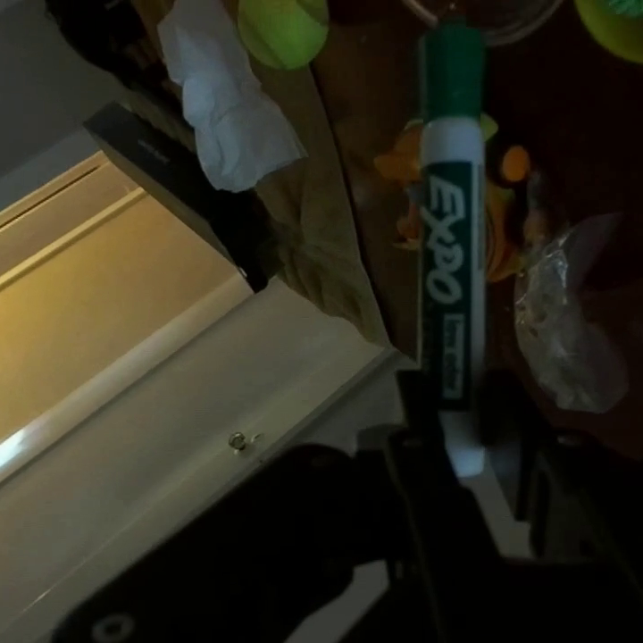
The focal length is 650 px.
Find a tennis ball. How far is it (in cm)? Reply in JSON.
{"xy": [284, 25], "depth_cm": 43.2}
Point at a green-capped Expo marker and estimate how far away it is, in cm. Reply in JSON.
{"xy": [450, 43], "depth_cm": 14.7}
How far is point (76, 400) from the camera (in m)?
2.578
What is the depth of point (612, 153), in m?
0.348
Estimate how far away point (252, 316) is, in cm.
272.3
